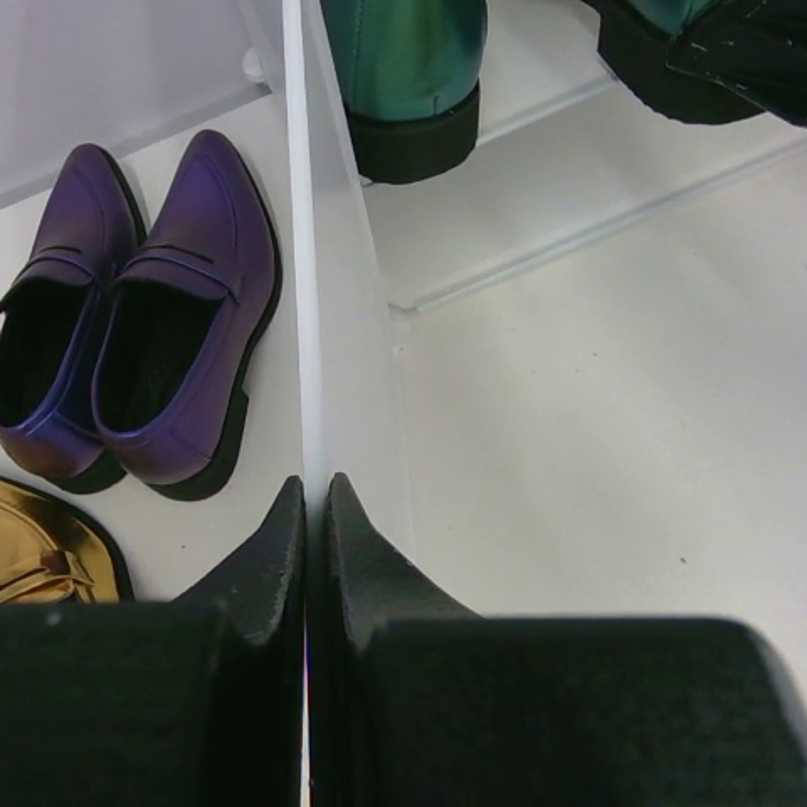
- Looking at the front of a transparency of this image, is the gold loafer on the left or right of the purple shoe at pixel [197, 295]?
- left
- Sweeping the purple shoe away from the gold loafer means moving it which way in the image, left or right?
- right
- Trimming the image upward from its lower edge, which of the purple shoe or the gold loafer is the last to be trimmed off?
- the purple shoe
